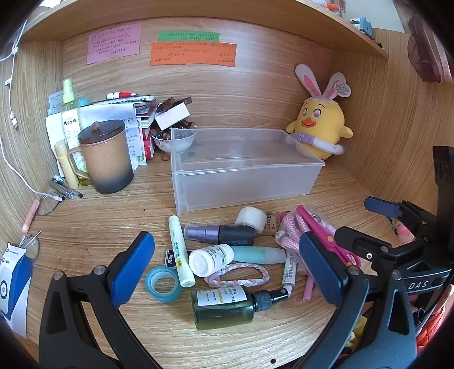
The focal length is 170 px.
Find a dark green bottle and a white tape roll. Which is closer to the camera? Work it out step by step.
Dark green bottle: pixel (218, 308), depth ≈ 11.7 cm
White tape roll: pixel (252, 217), depth ≈ 21.3 cm
Depths: 11.7 < 21.3
Answer: dark green bottle
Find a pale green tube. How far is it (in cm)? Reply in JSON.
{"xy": [243, 254], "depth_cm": 19.5}
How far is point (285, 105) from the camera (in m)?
0.46
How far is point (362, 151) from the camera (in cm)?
36.1
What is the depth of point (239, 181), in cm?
24.4
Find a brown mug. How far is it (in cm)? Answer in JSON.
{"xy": [103, 141], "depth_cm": 21.0}
